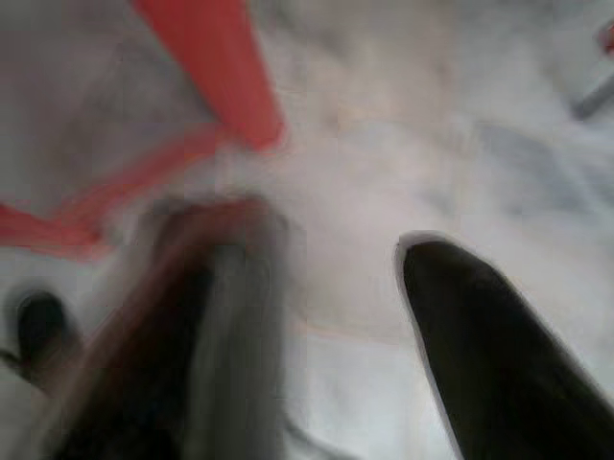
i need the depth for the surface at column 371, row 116 About 57.5 cm
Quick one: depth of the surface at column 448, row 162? About 58.0 cm
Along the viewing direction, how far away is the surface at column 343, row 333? About 55.6 cm
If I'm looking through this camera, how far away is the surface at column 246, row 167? About 55.3 cm
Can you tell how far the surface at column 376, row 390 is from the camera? About 55.5 cm
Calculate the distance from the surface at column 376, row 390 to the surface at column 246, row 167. About 37.3 cm
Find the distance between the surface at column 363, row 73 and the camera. About 57.8 cm
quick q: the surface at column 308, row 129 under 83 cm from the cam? Yes
